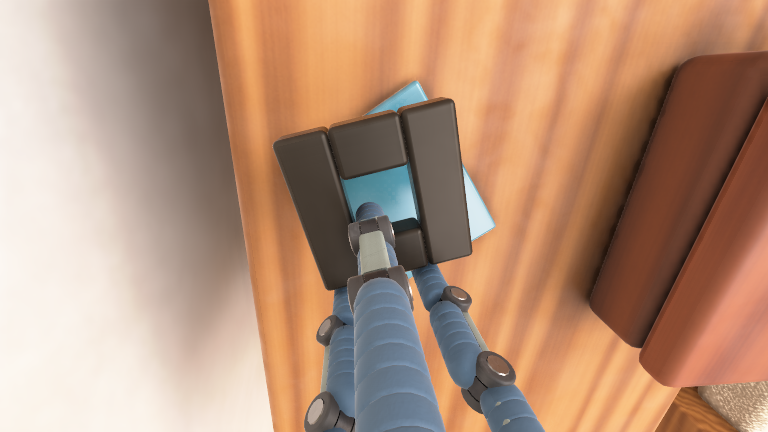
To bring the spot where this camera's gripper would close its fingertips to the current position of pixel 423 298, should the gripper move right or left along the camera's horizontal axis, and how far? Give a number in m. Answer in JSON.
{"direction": "right", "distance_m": 0.021}

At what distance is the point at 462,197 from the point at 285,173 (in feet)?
0.285

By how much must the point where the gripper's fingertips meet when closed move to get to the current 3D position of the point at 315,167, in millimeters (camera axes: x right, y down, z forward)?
(-31, -51, -30)

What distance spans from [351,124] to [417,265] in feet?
0.269

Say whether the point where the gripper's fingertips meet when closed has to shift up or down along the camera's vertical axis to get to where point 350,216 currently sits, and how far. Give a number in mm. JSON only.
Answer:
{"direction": "up", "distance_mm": 28}

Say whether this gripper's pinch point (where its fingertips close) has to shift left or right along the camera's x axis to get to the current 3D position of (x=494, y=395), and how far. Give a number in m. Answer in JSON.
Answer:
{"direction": "right", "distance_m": 0.039}

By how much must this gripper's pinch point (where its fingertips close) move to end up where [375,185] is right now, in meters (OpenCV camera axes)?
(-0.005, -0.050, 0.051)

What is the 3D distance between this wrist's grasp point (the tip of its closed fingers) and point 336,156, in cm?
6.7

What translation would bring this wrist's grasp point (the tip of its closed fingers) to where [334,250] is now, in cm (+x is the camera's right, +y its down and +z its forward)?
(-2.5, -1.0, -1.2)

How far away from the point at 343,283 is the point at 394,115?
9.2 centimetres

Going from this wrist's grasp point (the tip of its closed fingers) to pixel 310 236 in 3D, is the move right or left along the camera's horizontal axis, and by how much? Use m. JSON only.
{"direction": "left", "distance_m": 0.036}

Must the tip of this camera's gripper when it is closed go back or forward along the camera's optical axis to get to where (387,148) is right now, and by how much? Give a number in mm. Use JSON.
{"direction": "back", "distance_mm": 30}

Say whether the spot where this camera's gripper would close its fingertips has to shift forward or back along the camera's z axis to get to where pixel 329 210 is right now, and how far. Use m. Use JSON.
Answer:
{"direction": "back", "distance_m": 0.021}

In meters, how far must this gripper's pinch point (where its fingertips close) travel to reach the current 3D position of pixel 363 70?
0.125

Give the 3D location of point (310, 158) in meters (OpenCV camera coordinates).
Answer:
(-0.033, -0.026, 0.142)

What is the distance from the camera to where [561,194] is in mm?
253

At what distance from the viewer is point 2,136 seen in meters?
0.287

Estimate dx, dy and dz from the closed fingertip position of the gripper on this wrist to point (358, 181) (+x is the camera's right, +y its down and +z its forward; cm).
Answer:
(-1.7, -5.3, 4.8)

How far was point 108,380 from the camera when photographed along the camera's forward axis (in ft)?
1.353

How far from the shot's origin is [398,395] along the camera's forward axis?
2.12 inches
